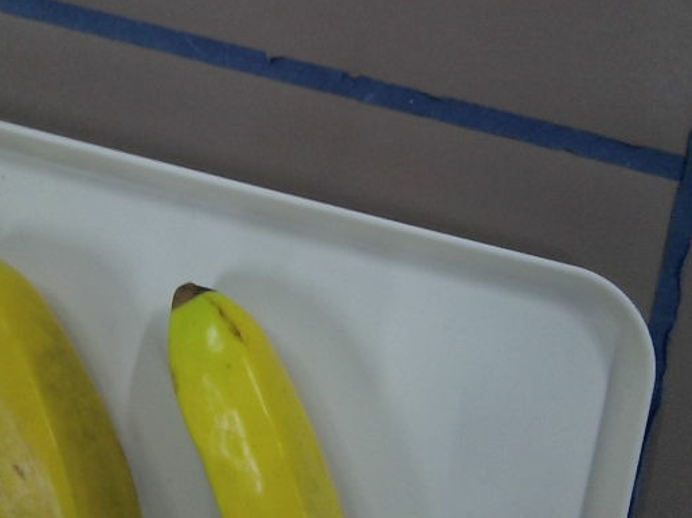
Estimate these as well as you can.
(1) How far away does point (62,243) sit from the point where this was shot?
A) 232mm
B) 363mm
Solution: A) 232mm
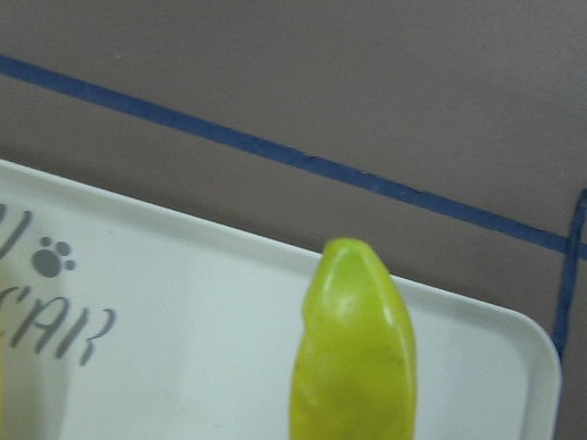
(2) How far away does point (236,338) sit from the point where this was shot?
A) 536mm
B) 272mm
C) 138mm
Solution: B) 272mm
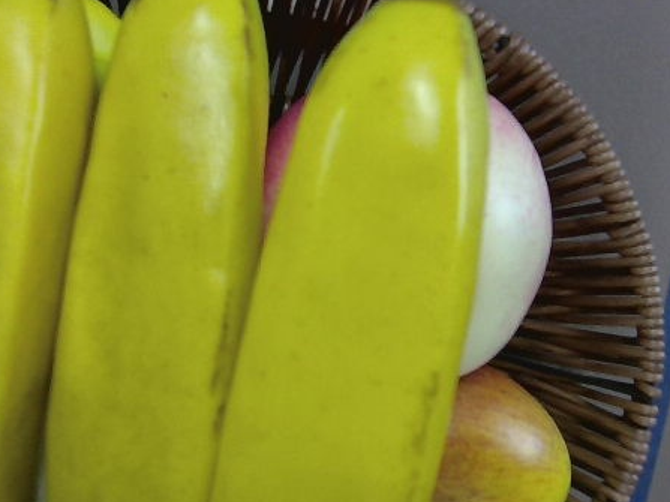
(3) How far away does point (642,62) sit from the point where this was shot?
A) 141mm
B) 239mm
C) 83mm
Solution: B) 239mm
